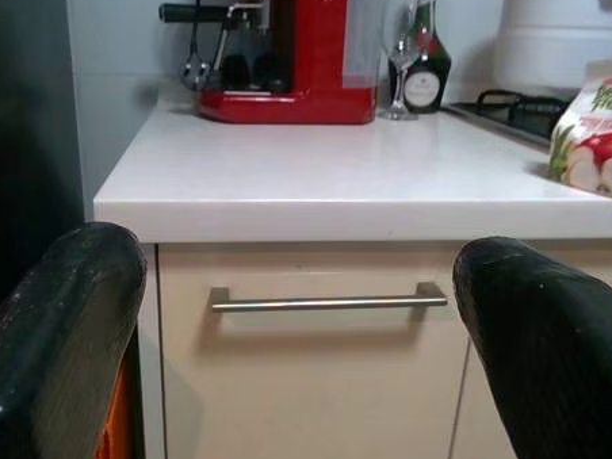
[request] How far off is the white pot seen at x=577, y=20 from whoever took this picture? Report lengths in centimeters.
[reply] That's 76.4 centimeters.
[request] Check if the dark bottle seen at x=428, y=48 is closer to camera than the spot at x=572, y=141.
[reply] No
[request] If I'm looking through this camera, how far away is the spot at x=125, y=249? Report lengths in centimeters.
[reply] That's 9.0 centimeters.
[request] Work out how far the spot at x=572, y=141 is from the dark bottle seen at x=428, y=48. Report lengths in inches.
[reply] They're about 16.5 inches apart.
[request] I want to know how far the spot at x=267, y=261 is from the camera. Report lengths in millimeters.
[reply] 457 millimeters or so.
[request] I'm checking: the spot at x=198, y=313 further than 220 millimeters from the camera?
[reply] Yes
